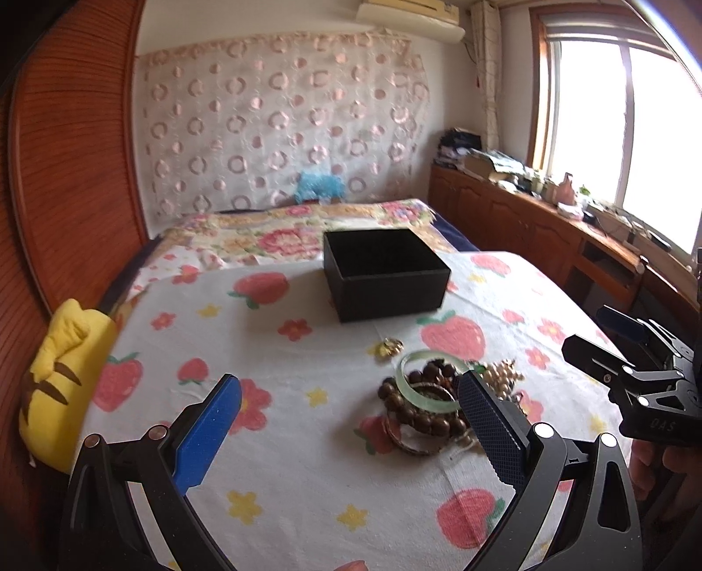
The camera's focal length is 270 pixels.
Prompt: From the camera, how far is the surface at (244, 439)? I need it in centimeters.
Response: 18.1 cm.

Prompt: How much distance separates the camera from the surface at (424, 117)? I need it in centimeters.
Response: 181.2 cm.

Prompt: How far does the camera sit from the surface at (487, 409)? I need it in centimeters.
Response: 7.9 cm.

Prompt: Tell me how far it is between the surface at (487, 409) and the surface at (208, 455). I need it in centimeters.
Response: 9.7 cm.

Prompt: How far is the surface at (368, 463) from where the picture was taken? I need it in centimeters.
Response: 17.3 cm.

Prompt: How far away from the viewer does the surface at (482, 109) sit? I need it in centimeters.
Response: 158.9 cm.

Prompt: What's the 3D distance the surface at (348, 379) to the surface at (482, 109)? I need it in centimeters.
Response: 235.7 cm.

